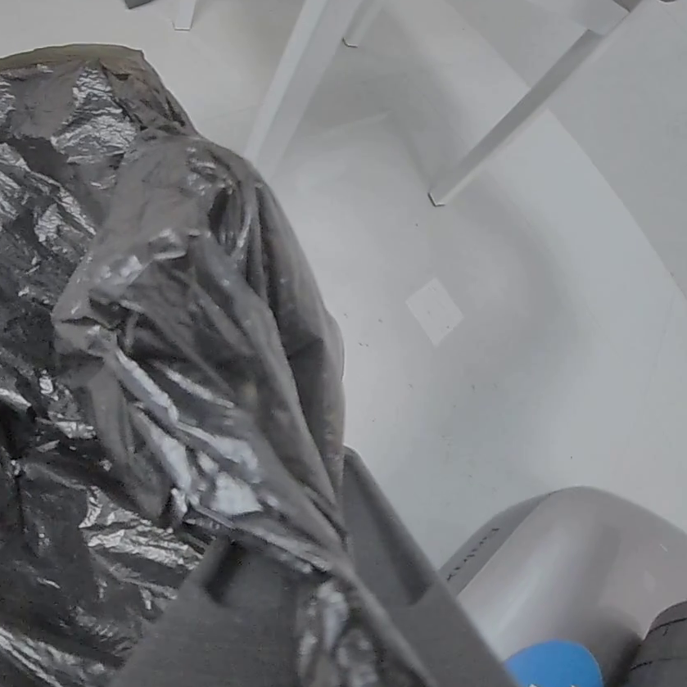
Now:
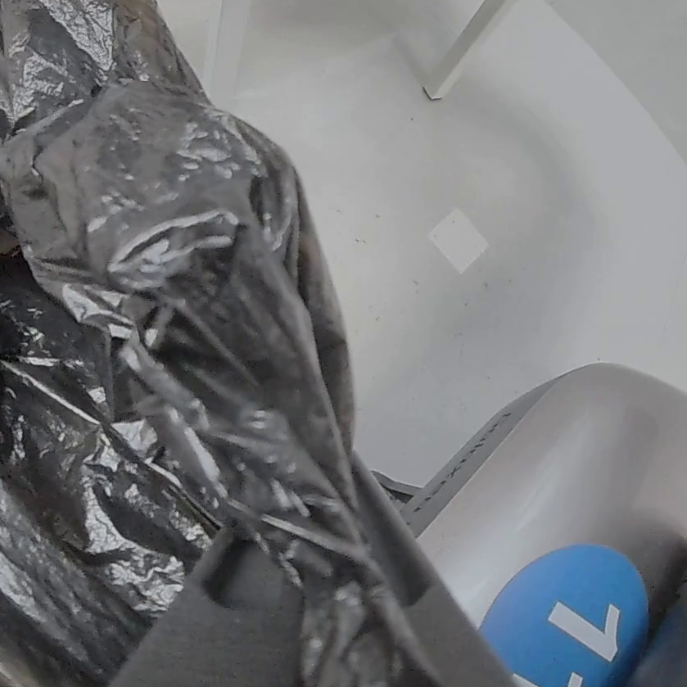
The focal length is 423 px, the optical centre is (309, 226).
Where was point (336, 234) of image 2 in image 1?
[341, 335]
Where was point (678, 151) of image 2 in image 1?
[658, 253]
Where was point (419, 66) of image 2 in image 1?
[426, 170]
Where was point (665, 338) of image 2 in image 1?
[635, 436]
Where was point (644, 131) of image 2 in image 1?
[627, 234]
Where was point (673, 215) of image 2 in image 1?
[650, 317]
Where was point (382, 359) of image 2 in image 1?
[376, 456]
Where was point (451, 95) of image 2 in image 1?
[455, 201]
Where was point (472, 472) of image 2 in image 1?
[465, 579]
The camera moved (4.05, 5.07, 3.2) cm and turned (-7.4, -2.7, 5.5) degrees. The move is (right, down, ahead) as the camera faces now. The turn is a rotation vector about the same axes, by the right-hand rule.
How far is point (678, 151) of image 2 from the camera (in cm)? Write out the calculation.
In image 1: (658, 253)
Lens distortion: too large to triangulate
Depth by eye: about 84.0 cm
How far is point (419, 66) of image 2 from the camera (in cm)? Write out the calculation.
In image 1: (426, 170)
Lens distortion: too large to triangulate
Depth by eye: about 63.4 cm
